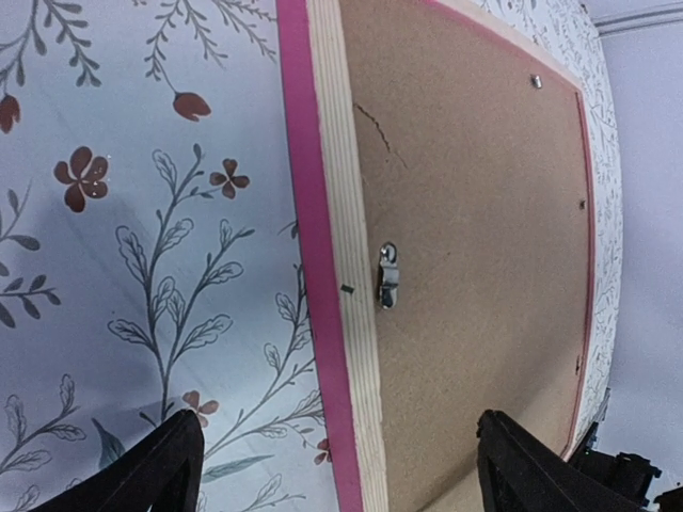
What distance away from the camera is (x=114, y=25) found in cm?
8.1

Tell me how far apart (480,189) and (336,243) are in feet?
0.319

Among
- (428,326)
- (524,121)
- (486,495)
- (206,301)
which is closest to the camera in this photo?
(486,495)

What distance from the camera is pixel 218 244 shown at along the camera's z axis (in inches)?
4.26

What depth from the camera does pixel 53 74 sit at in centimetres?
7.3

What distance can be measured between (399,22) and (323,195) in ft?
0.290

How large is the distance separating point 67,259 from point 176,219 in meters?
0.035

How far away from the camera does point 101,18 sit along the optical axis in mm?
78

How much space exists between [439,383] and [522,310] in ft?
0.290

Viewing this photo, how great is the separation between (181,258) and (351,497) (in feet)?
0.393

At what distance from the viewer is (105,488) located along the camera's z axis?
0.169 ft

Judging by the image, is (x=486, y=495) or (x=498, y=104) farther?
(x=498, y=104)

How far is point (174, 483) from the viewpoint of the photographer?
7.8 cm

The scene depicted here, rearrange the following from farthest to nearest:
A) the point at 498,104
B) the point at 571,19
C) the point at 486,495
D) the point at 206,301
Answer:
the point at 571,19, the point at 498,104, the point at 206,301, the point at 486,495

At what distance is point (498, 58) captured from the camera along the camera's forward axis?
0.183 meters

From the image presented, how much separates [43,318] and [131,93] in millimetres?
69

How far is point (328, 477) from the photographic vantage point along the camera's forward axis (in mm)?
139

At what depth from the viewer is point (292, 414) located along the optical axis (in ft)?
0.417

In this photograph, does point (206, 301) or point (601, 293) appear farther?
point (601, 293)

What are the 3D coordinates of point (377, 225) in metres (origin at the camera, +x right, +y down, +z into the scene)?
(0.014, -0.009, 0.130)

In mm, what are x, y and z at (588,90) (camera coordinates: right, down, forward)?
(328, -211, 367)

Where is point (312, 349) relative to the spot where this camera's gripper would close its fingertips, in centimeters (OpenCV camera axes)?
(-1.0, -1.5, 3.8)

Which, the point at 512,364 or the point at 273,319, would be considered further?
the point at 512,364

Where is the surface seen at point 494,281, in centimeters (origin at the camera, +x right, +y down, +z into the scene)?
(8.4, 1.6, 18.3)

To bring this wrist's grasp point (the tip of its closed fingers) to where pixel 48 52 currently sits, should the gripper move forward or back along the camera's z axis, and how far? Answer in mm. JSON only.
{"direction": "back", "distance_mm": 23}

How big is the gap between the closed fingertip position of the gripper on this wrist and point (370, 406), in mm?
33

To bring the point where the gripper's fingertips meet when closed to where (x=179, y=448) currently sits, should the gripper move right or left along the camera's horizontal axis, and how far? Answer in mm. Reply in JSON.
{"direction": "left", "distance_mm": 41}
